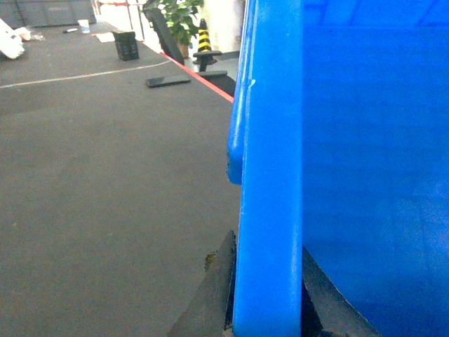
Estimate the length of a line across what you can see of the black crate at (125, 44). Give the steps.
Actual span: about 10.7 cm
Edge pixels: (115, 47), (136, 43)
Span in pixels = sqrt((136 - 115)^2 + (47 - 43)^2) = 21 px
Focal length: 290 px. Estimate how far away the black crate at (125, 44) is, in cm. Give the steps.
Distance from the camera = focal length * actual span / span in pixels = 290 * 10.7 / 21 = 147.8 cm
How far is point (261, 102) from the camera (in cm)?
7.8
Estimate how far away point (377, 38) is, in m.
0.267
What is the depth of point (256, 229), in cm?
7.0
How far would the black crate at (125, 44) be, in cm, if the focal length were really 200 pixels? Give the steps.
Distance from the camera = focal length * actual span / span in pixels = 200 * 10.7 / 21 = 101.9 cm
